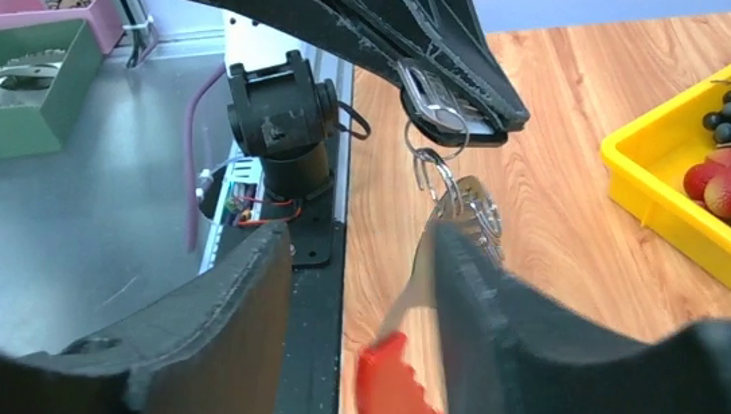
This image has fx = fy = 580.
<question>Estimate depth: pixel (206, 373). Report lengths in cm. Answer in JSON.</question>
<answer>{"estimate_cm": 7.8}</answer>
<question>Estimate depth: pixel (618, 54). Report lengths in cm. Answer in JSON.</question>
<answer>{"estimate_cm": 66.4}</answer>
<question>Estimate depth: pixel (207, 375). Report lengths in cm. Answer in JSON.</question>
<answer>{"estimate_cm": 7.9}</answer>
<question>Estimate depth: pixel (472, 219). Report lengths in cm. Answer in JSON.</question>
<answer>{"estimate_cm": 17.0}</answer>
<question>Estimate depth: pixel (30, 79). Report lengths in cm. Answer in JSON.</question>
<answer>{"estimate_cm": 72.7}</answer>
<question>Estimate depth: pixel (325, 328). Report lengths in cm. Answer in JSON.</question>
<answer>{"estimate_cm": 47.3}</answer>
